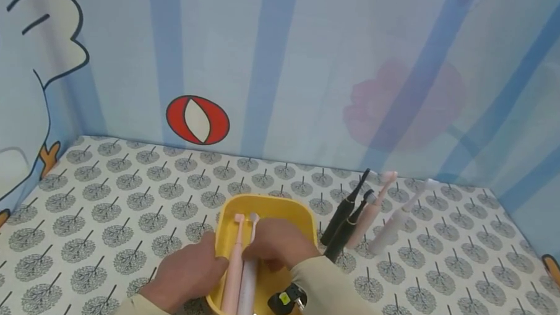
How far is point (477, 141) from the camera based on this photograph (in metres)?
0.732

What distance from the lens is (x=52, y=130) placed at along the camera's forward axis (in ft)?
2.011

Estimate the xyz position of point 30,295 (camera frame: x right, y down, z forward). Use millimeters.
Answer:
(-354, 216, 422)

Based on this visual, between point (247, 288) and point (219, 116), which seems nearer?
point (247, 288)

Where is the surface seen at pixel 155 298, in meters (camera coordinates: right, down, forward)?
(-0.147, 0.184, 0.361)

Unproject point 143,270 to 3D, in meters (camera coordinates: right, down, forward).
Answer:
(-0.216, 0.199, 0.485)

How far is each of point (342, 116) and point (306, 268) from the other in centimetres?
40.6

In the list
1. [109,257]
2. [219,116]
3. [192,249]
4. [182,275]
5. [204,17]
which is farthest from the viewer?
[219,116]

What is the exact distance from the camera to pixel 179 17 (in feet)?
1.810

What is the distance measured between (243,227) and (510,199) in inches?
24.77

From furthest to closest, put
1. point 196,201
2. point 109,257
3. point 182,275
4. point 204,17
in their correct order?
point 196,201 → point 204,17 → point 109,257 → point 182,275

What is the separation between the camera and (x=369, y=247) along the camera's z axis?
60.5 centimetres

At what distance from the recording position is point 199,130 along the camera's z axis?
712 millimetres

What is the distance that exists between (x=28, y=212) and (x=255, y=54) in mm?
507

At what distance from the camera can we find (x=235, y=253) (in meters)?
0.519

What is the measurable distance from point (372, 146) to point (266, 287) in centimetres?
42.5

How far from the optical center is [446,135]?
72.1 centimetres

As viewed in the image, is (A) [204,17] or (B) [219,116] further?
(B) [219,116]

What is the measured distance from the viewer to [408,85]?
64.5 centimetres

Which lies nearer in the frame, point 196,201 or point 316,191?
point 196,201

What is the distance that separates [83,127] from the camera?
70.7 centimetres

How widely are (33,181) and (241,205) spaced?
389 millimetres

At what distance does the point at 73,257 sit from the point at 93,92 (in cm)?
37.7
